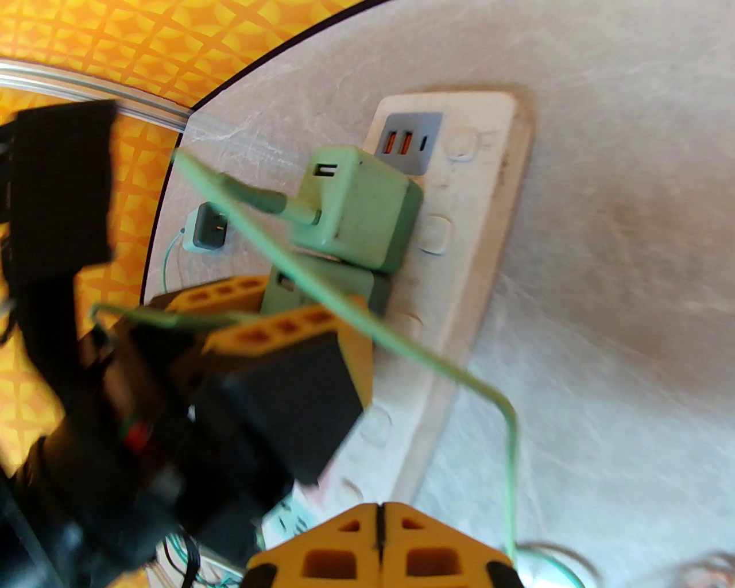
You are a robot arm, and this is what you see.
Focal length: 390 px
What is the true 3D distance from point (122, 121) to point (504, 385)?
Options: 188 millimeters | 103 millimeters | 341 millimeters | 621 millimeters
621 millimeters
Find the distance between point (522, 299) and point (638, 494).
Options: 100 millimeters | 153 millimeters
100 millimeters
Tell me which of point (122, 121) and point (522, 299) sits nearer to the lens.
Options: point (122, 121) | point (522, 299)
point (522, 299)
